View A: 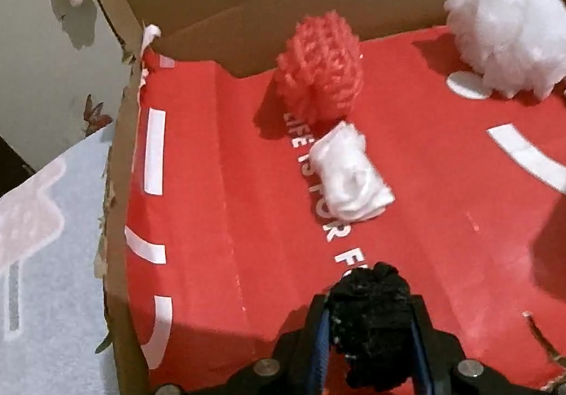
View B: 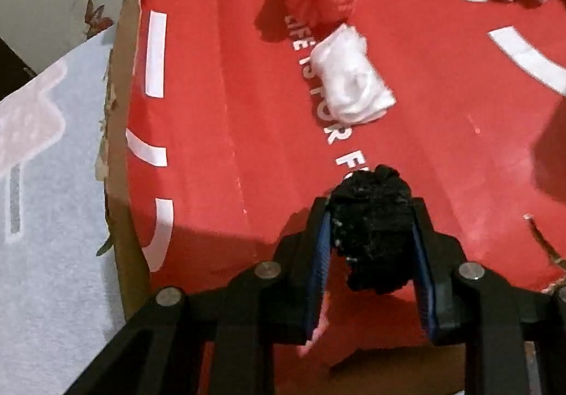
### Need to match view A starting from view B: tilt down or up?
Up.

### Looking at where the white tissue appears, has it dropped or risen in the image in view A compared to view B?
Dropped.

